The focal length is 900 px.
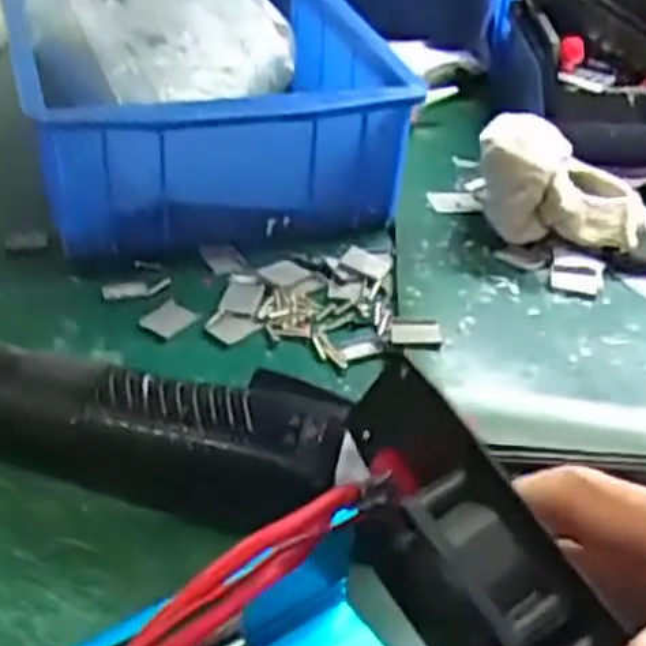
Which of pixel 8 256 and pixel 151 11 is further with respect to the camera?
pixel 151 11

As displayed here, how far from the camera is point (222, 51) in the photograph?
514 mm

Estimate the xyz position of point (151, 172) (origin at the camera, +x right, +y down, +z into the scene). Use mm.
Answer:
(-82, -72, 440)

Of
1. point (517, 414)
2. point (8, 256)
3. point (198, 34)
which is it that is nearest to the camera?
point (517, 414)

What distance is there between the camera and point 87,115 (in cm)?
40.9

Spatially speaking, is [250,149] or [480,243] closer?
[250,149]

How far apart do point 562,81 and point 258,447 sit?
30.7 centimetres

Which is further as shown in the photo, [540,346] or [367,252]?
[367,252]

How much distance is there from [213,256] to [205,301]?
0.036 meters

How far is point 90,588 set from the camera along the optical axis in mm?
306

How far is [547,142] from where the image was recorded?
0.500m

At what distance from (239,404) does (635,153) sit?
349mm

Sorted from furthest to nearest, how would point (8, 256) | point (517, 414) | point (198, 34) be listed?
point (198, 34)
point (8, 256)
point (517, 414)

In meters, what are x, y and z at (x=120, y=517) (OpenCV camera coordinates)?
(-0.075, 0.072, 0.331)

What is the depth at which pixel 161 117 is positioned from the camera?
1.374 ft

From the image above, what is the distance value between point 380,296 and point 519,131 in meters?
0.118

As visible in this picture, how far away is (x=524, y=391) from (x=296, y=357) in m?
0.107

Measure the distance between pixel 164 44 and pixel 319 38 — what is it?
0.336 feet

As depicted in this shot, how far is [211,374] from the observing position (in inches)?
15.86

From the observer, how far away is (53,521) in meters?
0.328

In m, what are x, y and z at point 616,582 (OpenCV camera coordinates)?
(0.069, 0.061, 0.209)

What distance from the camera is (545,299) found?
461mm

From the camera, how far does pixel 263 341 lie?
423mm
